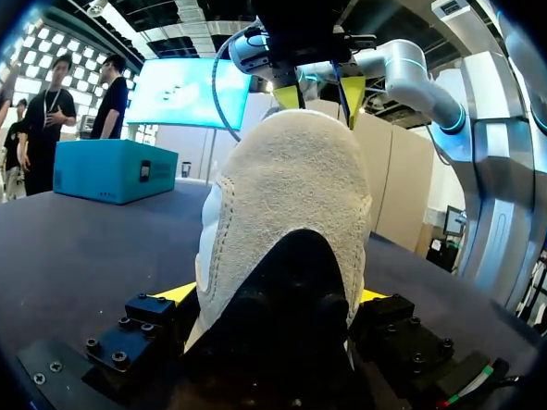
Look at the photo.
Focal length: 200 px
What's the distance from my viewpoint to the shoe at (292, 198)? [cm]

7.3 centimeters

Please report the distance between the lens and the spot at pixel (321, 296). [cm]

6.1 centimeters

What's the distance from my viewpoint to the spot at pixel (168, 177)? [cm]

60.1 centimeters

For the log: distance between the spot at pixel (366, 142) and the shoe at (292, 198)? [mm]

2460 millimeters

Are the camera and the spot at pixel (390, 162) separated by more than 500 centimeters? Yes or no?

No

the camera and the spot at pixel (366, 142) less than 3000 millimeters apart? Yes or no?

Yes

